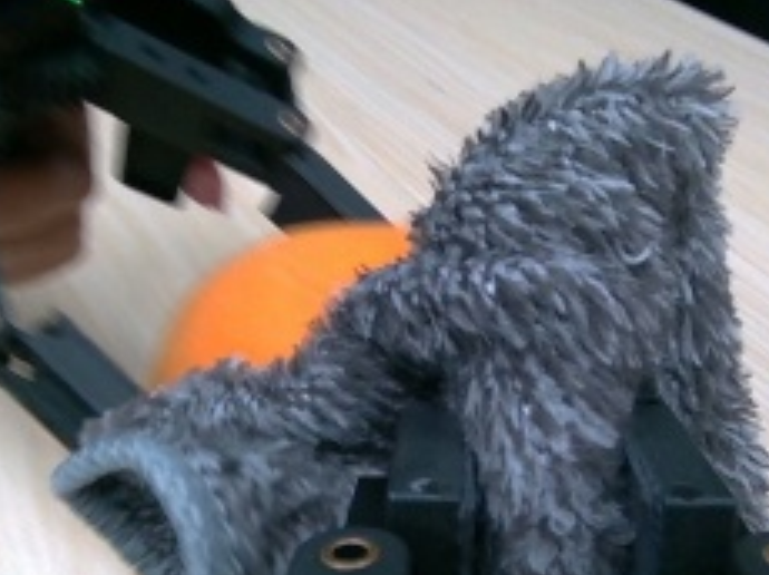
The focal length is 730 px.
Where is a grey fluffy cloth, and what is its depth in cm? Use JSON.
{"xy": [553, 302], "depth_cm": 8.4}
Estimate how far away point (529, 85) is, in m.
0.449
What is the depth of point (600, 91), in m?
0.091
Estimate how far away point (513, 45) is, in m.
0.489
